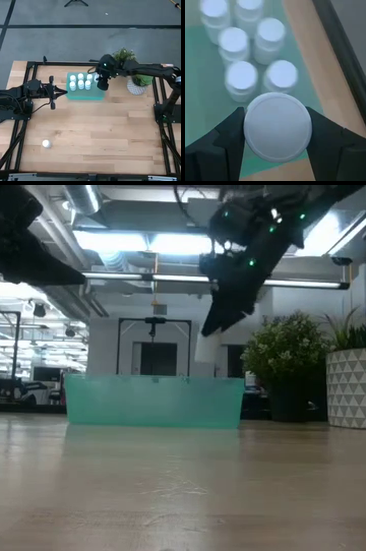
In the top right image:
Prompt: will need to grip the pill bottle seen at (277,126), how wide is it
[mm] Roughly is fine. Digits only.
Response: 34

